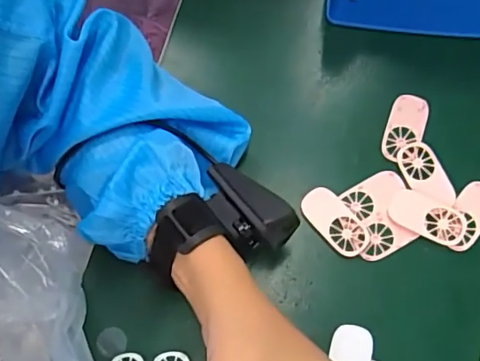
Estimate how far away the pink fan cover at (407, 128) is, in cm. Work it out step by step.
Endpoints: (414, 95), (395, 163)
Physical size ~ 5.5 cm
Apparent size = sqrt((414 - 395)**2 + (163 - 95)**2) = 71 px
Focal length ~ 510 px
Distance = focal length * physical size / apparent size = 510 * 5.5 / 71 = 39.5 cm
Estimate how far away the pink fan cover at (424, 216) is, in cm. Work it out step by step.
Endpoints: (388, 210), (469, 243)
Physical size ~ 6.6 cm
Apparent size = sqrt((469 - 388)**2 + (243 - 210)**2) = 87 px
Distance = focal length * physical size / apparent size = 510 * 6.6 / 87 = 38.7 cm
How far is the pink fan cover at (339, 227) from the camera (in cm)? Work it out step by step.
Endpoints: (306, 193), (364, 251)
Physical size ~ 6.1 cm
Apparent size = sqrt((364 - 306)**2 + (251 - 193)**2) = 82 px
Distance = focal length * physical size / apparent size = 510 * 6.1 / 82 = 37.9 cm
